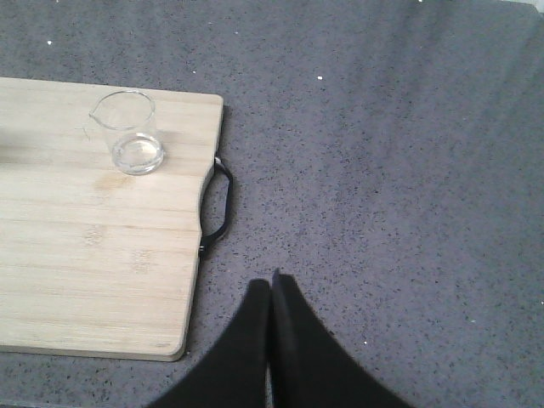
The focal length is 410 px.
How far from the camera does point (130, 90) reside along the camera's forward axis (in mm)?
410

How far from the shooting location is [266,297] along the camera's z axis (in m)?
0.100

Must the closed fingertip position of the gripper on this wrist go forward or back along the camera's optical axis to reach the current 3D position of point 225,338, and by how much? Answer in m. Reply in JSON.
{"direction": "back", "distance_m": 0.035}

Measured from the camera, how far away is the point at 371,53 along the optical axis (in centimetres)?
55.5

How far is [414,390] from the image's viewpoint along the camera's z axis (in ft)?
0.984

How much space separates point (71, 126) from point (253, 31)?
0.909 feet

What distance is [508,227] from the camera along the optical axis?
1.291ft

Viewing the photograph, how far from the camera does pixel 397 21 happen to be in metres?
0.607

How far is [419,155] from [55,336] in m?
0.368

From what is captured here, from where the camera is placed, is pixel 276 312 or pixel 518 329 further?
pixel 518 329

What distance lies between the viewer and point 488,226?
39.3 centimetres

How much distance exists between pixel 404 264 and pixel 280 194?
12.8 centimetres

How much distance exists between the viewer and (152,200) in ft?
1.193

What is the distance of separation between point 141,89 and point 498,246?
1.274 ft

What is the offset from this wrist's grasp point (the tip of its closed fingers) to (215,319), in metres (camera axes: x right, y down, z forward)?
(-0.046, 0.063, 0.203)

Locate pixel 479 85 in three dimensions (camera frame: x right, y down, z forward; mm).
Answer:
(257, -137, 527)

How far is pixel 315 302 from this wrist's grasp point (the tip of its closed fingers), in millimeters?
226

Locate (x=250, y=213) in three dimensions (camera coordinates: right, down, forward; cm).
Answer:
(-2.3, 1.7, 38.3)

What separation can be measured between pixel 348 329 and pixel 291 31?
416 millimetres

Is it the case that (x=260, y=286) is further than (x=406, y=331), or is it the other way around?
(x=406, y=331)

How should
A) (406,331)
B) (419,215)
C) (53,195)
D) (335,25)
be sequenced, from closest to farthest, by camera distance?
1. (406,331)
2. (53,195)
3. (419,215)
4. (335,25)

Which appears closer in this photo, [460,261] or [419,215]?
[460,261]

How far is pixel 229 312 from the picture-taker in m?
0.324

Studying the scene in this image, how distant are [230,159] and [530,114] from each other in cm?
36.2

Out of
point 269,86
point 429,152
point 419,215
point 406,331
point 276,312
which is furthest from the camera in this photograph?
point 269,86

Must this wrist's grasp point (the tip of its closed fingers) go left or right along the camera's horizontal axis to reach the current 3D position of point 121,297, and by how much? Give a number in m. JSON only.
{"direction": "left", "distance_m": 0.113}

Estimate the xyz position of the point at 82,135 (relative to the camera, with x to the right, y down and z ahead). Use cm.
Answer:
(-18.6, -5.7, 40.5)
